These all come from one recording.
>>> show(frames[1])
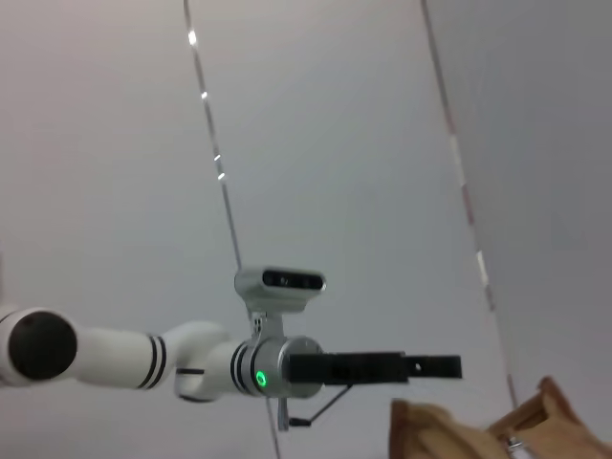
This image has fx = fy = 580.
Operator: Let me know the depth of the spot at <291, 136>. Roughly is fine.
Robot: approximately 37 inches
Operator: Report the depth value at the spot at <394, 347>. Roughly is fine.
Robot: approximately 37 inches
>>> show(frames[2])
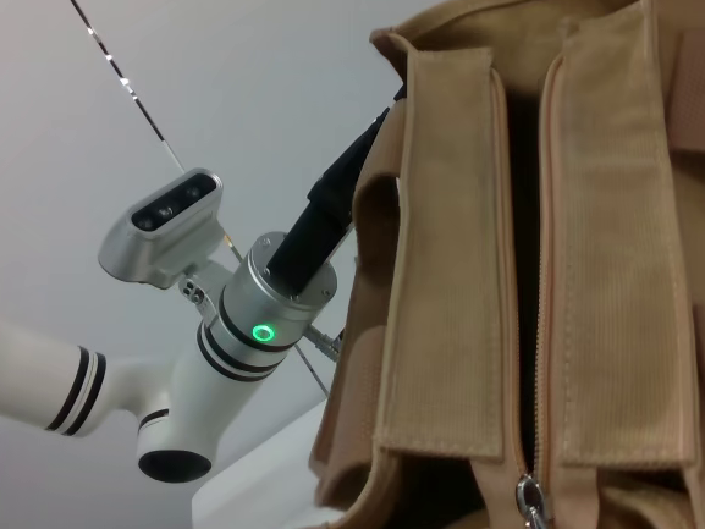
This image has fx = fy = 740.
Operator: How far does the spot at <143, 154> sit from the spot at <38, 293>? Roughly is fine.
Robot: approximately 7 inches
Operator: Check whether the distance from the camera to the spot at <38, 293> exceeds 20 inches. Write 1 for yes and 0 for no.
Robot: 1
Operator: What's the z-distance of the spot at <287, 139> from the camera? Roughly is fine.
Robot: approximately 34 inches
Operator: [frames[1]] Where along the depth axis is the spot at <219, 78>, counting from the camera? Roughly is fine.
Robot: approximately 36 inches
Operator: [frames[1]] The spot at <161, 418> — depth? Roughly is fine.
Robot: approximately 33 inches
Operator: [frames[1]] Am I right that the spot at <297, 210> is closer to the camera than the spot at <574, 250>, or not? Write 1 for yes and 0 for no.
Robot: 0
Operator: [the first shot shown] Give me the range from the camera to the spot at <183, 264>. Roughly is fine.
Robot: approximately 34 inches
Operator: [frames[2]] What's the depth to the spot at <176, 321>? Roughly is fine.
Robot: approximately 32 inches
